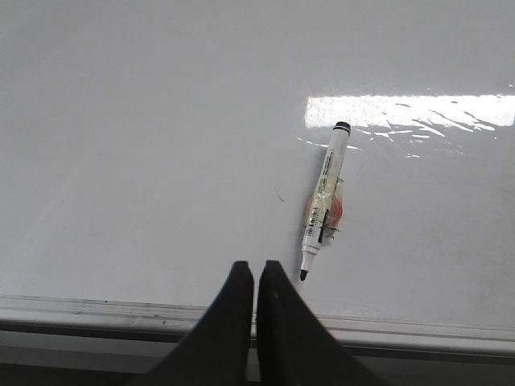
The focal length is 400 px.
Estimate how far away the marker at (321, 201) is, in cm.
32.8
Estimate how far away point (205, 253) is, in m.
0.323
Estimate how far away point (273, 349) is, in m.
0.078
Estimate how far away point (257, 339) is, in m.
0.104
